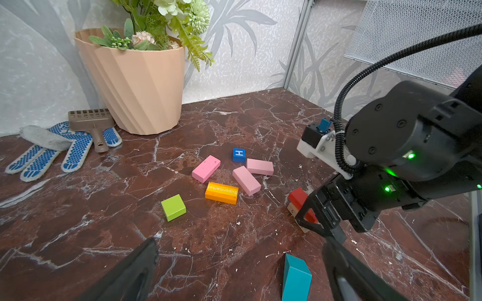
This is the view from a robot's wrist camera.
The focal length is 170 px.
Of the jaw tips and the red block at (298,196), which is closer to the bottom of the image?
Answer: the jaw tips
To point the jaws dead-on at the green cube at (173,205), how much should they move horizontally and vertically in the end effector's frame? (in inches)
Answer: left by 4 in and down by 4 in
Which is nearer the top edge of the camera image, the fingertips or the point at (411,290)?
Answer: the fingertips
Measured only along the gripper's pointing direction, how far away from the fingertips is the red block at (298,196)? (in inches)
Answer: 7 in
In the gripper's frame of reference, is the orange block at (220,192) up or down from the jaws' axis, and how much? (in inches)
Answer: down by 5 in
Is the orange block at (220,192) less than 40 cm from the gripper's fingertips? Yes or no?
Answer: yes
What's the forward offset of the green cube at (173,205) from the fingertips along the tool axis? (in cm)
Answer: 15 cm
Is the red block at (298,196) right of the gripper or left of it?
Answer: right
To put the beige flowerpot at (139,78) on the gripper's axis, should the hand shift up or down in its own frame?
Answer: up
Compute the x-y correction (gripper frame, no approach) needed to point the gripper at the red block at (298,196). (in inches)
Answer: right by 4 in and down by 5 in
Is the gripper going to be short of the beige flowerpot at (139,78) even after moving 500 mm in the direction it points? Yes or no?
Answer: no
